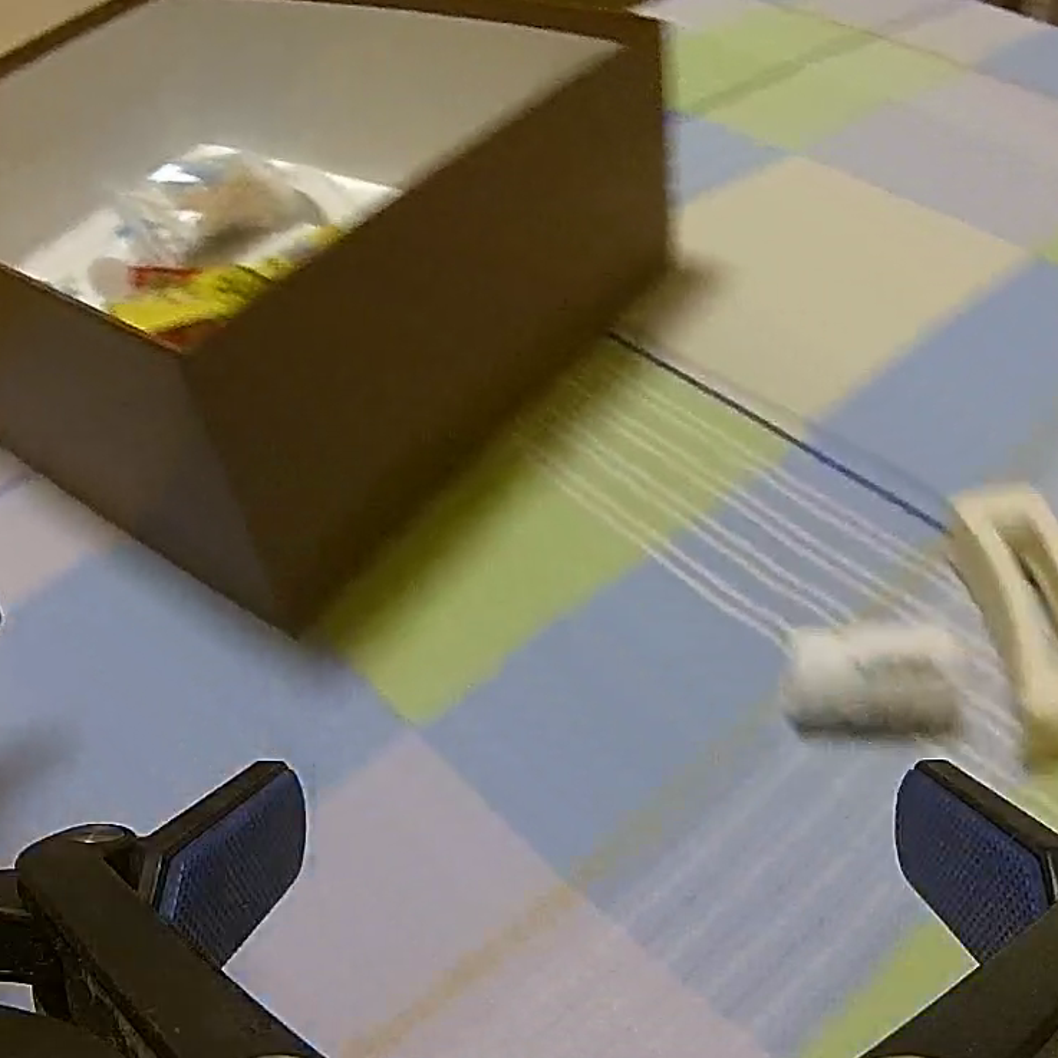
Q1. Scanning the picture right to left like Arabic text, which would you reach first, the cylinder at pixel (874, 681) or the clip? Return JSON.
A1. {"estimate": "the clip"}

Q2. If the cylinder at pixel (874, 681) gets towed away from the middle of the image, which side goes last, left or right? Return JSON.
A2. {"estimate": "left"}

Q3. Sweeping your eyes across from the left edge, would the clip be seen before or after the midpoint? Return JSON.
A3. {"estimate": "after"}

